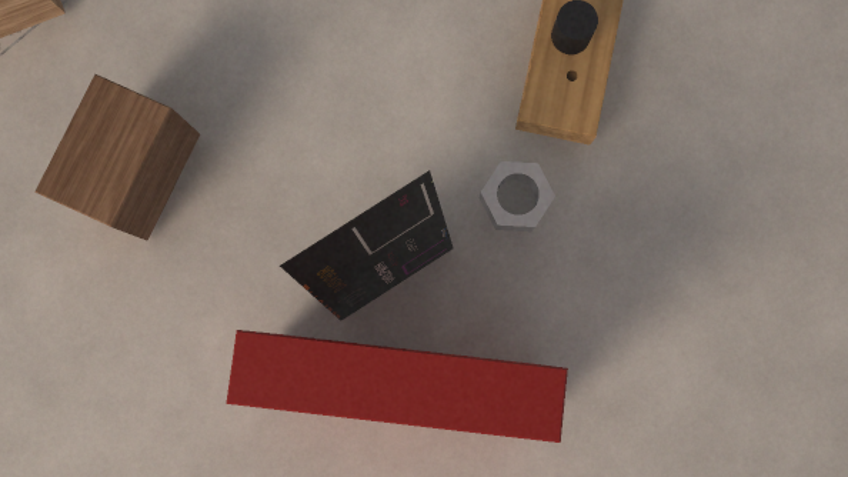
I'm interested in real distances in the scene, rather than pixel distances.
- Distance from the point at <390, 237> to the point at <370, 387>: 68 mm
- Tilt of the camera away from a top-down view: 7°
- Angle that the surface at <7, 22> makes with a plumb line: 0°
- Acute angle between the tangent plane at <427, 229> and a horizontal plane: 80°
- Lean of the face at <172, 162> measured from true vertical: 0°
